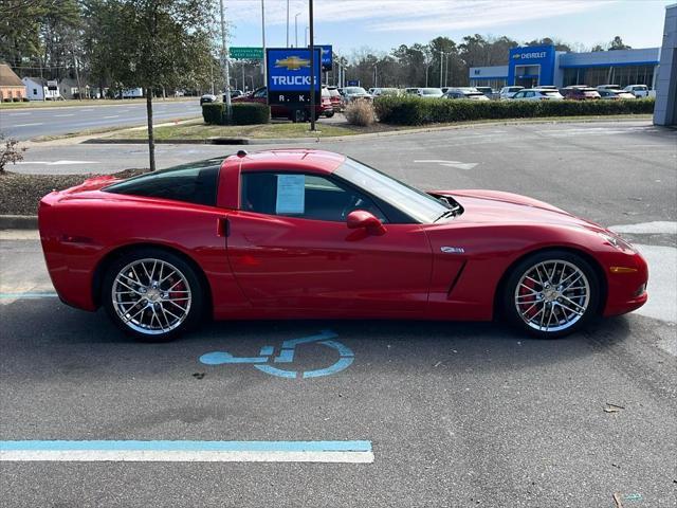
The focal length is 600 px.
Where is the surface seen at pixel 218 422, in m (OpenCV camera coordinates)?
(-0.67, 0.95, 3.38)

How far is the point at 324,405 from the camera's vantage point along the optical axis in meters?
3.56

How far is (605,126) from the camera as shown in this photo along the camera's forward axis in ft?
89.4

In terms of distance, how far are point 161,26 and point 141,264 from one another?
7.39m

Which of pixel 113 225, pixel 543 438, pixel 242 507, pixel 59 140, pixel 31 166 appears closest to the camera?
pixel 242 507

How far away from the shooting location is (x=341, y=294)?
4328 millimetres

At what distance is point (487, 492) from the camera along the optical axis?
9.08 ft

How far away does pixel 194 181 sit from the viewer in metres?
4.61

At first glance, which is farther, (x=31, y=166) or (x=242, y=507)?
(x=31, y=166)

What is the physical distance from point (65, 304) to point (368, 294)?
2.53 metres

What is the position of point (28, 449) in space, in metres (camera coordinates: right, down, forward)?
(-1.61, 1.01, 3.12)

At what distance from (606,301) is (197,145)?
18.1 metres

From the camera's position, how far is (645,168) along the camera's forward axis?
13.7 meters

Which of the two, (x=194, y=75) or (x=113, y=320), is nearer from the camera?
(x=113, y=320)

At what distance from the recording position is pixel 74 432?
328cm

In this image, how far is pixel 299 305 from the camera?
14.3 feet

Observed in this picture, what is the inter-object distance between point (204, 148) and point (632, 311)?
16759 mm

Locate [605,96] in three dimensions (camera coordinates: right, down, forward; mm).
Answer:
(18434, -10842, 41562)

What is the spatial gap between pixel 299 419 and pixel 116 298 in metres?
1.83

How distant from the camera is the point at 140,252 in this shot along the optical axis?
171 inches

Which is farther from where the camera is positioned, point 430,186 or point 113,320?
point 430,186

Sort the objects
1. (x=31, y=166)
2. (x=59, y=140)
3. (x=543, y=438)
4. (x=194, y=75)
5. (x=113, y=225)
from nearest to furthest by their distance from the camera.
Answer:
(x=543, y=438) < (x=113, y=225) < (x=194, y=75) < (x=31, y=166) < (x=59, y=140)

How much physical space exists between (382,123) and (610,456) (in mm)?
25599
